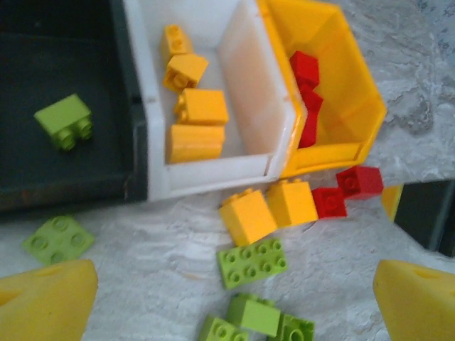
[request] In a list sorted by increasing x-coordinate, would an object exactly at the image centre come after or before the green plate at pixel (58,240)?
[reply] after
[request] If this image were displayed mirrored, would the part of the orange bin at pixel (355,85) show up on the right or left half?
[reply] left
